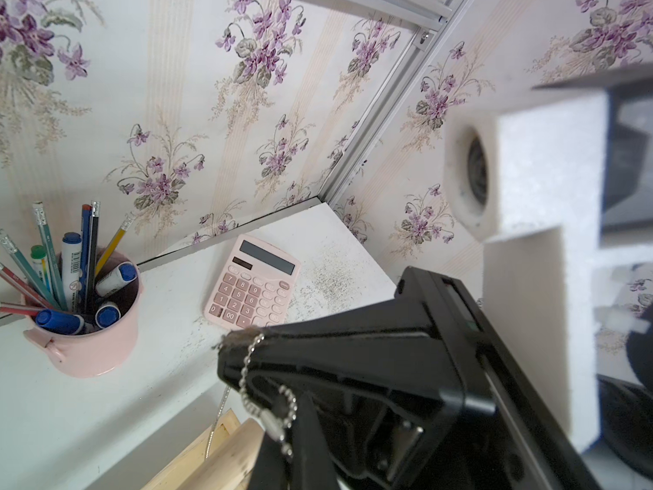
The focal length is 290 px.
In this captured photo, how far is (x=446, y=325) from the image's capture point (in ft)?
0.361

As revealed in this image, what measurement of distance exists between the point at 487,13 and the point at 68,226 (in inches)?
25.78

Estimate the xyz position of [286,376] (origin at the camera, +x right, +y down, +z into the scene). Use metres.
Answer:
(-0.014, 0.043, 0.101)

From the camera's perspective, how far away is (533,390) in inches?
3.78

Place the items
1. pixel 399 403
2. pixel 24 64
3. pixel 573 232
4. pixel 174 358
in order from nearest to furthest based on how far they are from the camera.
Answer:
pixel 573 232, pixel 399 403, pixel 24 64, pixel 174 358

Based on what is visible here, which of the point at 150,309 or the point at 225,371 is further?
the point at 150,309

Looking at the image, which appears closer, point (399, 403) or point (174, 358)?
point (399, 403)

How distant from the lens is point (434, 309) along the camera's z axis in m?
0.118

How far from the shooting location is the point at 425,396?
0.089m

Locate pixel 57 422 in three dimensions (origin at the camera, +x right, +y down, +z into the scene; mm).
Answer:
(-279, 172, 273)

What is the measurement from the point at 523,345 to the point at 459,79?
55.4 cm

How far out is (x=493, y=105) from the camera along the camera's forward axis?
0.070 m

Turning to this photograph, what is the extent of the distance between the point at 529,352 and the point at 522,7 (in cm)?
56.1

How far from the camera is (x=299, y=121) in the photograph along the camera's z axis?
481 millimetres

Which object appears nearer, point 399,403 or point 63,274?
point 399,403

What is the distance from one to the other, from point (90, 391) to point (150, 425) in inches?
3.01

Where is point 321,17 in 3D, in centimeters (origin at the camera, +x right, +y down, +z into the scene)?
(-0.8, -26.4, 36.1)

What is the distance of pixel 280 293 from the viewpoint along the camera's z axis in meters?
0.472

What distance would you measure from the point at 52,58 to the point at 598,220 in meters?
0.320

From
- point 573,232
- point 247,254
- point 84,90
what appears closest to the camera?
point 573,232

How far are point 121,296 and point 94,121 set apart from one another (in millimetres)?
163

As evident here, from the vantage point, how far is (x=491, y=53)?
1.644 ft

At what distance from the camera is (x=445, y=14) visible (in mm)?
472
